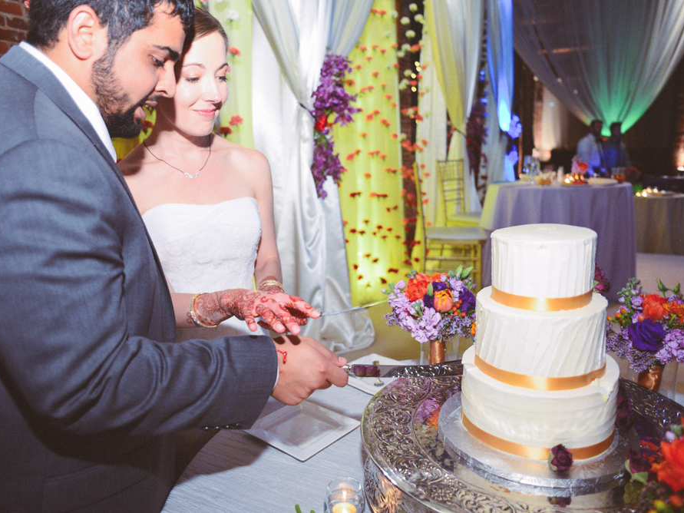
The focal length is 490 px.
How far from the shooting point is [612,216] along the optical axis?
517 centimetres

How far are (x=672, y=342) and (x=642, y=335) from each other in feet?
0.23

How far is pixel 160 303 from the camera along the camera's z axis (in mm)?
1106

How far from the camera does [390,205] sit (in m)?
5.74

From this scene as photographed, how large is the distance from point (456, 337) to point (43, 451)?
1.17 metres

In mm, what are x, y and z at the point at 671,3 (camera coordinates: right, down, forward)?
(5153, -3962, 7842)

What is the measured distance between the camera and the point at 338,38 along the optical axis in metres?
4.44

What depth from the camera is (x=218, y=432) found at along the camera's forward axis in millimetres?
1411

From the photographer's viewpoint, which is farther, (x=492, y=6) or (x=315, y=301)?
(x=492, y=6)

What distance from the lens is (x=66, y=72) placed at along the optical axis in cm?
94

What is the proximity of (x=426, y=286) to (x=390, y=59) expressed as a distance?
460cm

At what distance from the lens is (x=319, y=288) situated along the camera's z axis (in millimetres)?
4351

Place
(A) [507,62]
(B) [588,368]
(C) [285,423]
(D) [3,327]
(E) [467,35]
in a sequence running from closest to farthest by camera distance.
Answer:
(D) [3,327] < (B) [588,368] < (C) [285,423] < (E) [467,35] < (A) [507,62]

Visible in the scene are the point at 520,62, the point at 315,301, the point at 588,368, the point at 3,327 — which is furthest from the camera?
the point at 520,62

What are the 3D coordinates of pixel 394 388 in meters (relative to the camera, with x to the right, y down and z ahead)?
(0.14, 0.35, 1.32)

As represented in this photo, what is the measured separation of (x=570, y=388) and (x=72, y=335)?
0.89 m

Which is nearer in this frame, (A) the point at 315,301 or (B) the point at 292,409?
(B) the point at 292,409

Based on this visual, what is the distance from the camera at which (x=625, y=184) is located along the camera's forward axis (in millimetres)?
5278

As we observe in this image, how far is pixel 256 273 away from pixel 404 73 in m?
5.45

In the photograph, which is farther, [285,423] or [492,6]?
[492,6]

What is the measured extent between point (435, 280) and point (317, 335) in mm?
2901

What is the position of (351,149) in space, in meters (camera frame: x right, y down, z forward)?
(0.10, -1.15, 5.26)

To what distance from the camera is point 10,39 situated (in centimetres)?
305
